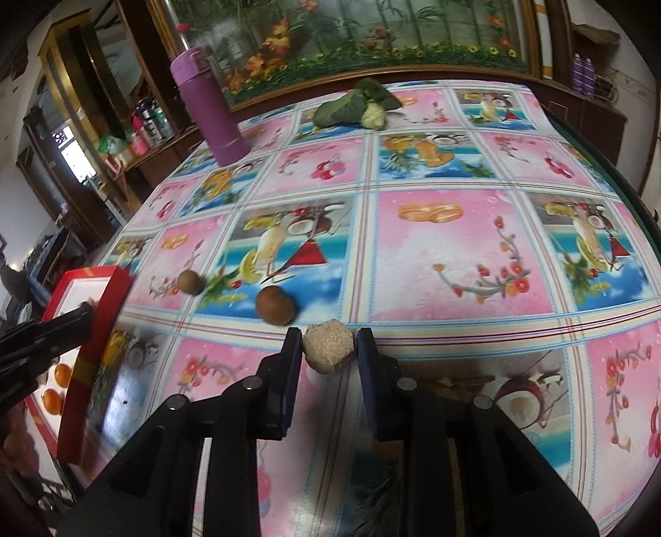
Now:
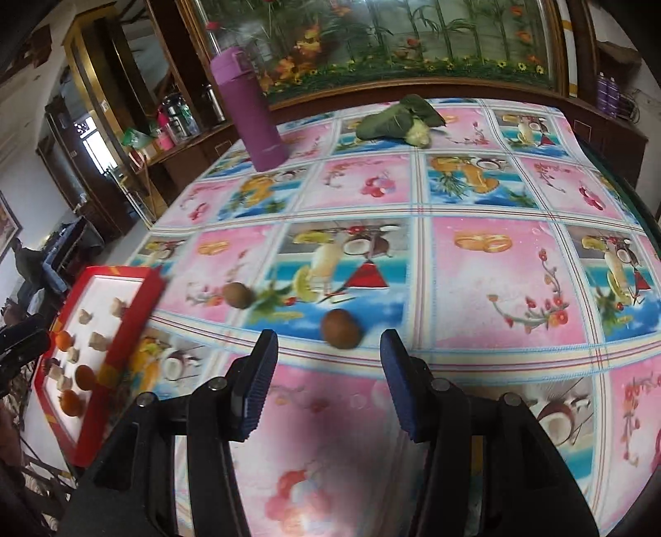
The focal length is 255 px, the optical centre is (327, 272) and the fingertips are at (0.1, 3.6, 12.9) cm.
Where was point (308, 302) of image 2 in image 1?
[252, 283]
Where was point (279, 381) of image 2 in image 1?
[223, 360]
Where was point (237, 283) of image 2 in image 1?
[188, 271]
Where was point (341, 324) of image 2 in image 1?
[272, 300]
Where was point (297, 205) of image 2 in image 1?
[250, 194]
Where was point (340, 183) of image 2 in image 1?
[293, 169]
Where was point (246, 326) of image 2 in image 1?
[197, 311]
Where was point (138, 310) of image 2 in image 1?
[107, 306]
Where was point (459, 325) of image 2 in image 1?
[399, 296]
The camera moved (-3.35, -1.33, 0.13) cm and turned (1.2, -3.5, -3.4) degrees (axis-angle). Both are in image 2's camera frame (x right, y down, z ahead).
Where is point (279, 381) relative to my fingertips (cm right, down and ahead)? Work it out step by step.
Match in image 1: (223, 360)
Lens distortion: too large to triangulate
Depth by eye ≈ 15.8 cm
Right of the camera ≈ -3.2 cm
Down from the camera ≈ 7.3 cm
Offset = (right, down, depth) - fingertips = (-3.2, 7.3, 15.8) - (0.1, 3.6, 12.9) = (-3.3, 3.7, 2.9) cm
Between the fingers? no
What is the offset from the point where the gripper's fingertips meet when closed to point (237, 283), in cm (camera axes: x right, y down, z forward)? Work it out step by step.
Match in image 1: (188, 271)
Lens distortion: too large to triangulate
Depth by eye ≈ 20.4 cm
Right of the camera ≈ -7.6 cm
Down from the camera ≈ 1.0 cm
Offset = (right, down, depth) - fingertips = (-7.6, 1.0, 20.4) - (0.1, 3.6, 12.9) = (-7.7, -2.6, 7.5) cm
Between the fingers? no
